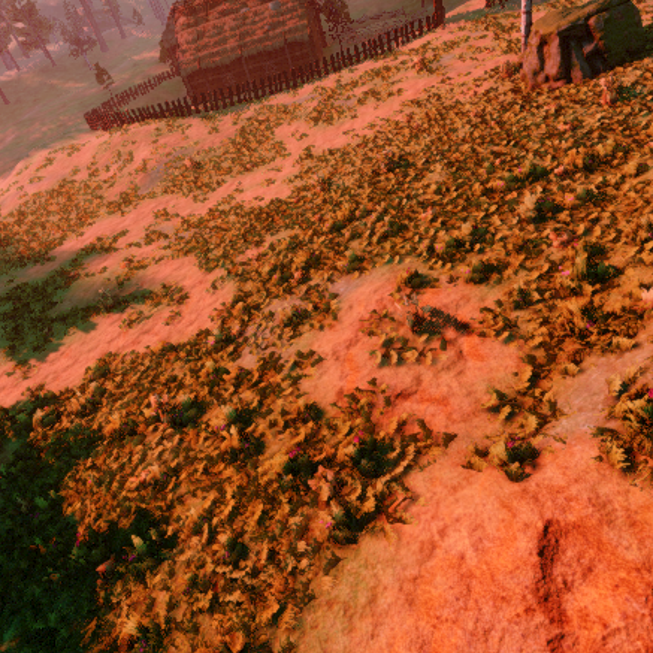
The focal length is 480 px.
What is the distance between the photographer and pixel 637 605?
15.3 feet

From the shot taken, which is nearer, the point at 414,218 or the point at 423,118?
the point at 414,218

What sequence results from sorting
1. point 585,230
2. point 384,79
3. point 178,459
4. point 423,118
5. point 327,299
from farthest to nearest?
point 384,79
point 423,118
point 327,299
point 585,230
point 178,459

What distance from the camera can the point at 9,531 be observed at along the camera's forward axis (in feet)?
30.3

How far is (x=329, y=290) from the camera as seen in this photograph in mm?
11734

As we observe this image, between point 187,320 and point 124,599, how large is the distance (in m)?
8.31

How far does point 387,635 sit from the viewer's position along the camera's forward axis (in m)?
5.48

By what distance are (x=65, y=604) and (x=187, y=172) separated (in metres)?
23.1

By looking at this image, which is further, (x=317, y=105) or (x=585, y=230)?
(x=317, y=105)

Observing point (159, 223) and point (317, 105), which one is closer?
point (159, 223)

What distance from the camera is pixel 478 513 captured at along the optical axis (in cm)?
585

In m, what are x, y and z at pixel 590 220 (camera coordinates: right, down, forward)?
(5.12, -2.16, 9.94)

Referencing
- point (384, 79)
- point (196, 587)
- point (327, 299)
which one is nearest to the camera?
point (196, 587)

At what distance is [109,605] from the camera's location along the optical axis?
7050 mm

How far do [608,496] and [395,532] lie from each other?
7.64 feet

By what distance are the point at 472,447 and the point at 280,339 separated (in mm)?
5188

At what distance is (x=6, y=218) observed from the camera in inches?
1088

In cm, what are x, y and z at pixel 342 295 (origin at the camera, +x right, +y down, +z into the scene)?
(32, -78, 1105)

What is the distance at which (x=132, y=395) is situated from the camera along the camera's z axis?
11604 millimetres

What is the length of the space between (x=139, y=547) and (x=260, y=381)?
3.73 meters

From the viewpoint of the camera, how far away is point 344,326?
1009cm

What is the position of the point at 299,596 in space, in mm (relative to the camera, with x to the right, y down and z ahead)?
(-371, 3159, 6064)

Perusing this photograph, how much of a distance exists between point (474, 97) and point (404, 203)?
10449 mm
